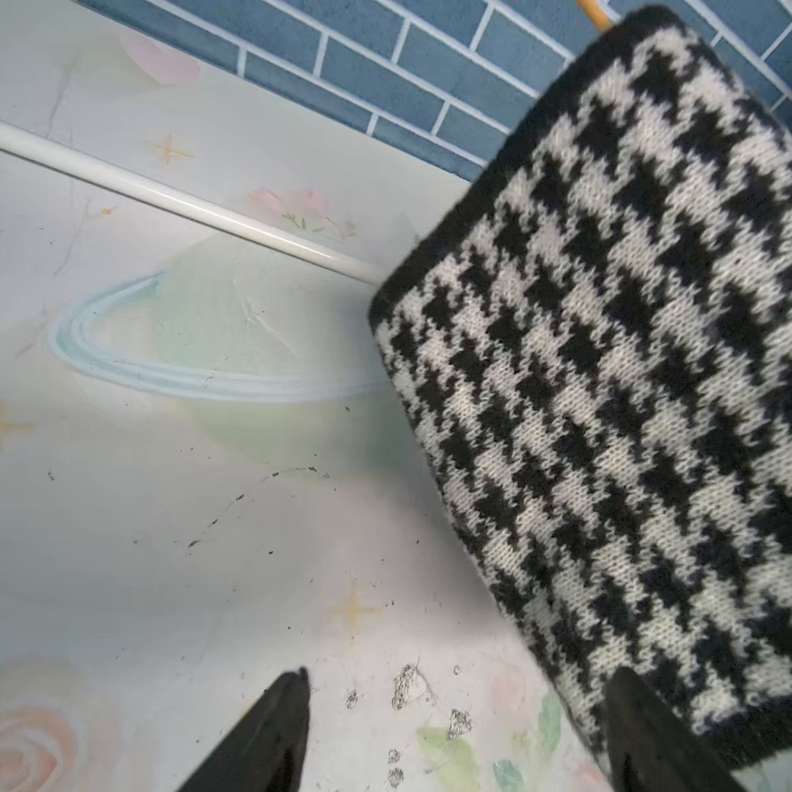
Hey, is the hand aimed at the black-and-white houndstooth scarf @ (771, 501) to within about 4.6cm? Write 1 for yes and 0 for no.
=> 0
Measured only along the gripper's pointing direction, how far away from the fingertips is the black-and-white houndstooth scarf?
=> 6.0cm
